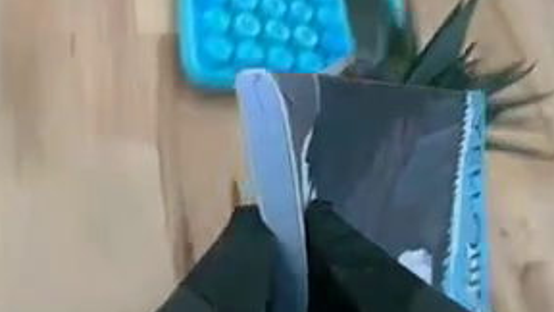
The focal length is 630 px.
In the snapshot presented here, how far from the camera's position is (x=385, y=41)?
429 millimetres

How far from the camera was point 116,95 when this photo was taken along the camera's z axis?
13.17 inches

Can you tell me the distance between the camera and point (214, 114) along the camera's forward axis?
0.356 metres

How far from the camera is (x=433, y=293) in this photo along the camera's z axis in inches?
2.93

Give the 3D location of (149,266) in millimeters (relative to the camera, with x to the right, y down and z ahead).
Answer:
(-63, 54, 304)

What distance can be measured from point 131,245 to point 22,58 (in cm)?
11.5

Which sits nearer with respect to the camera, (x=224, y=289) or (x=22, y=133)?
(x=224, y=289)

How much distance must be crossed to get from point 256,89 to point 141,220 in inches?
8.89

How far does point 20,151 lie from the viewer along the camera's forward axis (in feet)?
0.981

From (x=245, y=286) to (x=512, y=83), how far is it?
0.445 metres

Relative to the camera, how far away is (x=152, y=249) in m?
0.308

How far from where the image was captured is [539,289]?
41.0 cm

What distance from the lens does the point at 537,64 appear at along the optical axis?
51.1cm

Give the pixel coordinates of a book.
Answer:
(379, 174)

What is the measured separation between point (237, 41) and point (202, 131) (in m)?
0.057

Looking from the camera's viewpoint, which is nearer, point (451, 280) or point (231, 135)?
point (451, 280)

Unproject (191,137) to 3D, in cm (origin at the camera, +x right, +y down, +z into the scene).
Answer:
(-4.8, -1.0, 34.3)

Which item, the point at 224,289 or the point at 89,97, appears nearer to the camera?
the point at 224,289
